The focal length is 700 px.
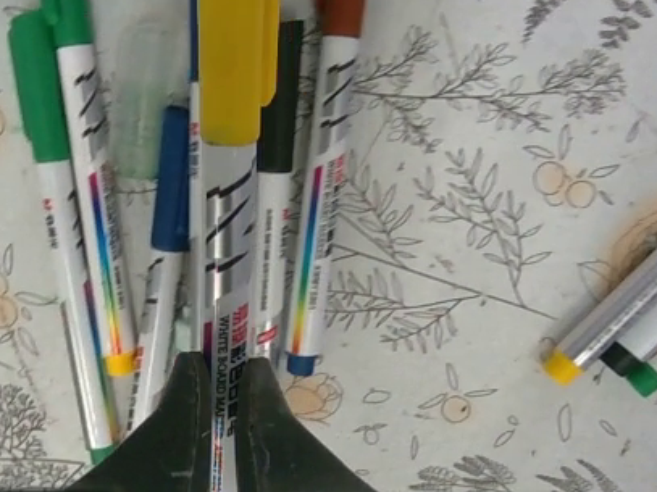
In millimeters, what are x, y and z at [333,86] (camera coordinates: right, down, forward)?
(1, -44, 196)

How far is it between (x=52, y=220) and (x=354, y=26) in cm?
10.2

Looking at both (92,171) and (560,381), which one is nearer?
(92,171)

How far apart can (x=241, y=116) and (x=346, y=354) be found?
4.63 inches

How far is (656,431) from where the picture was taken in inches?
9.19

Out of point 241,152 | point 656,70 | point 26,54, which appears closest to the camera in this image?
point 241,152

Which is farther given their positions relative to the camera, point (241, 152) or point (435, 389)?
point (435, 389)

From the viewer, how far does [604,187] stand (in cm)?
21.6

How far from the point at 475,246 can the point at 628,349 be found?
54 millimetres

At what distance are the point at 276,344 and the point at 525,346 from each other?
7.7 centimetres

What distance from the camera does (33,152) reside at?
0.20 metres

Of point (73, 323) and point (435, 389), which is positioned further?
point (435, 389)

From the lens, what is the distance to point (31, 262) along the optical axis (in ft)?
0.69

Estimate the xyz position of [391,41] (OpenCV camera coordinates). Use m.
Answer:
(0.017, -0.058, 0.204)

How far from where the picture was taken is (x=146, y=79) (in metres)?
0.20

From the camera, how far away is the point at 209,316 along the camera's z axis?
0.13 metres

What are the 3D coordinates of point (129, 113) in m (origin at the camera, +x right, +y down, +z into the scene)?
(-0.057, -0.038, 0.197)

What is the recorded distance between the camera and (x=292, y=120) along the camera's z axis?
199mm

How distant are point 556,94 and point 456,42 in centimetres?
3.2

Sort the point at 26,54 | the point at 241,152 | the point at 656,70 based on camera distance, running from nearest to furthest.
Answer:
the point at 241,152, the point at 26,54, the point at 656,70

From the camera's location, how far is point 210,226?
0.419ft

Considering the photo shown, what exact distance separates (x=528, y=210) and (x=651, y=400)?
2.92 inches

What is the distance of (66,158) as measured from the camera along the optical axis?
198mm
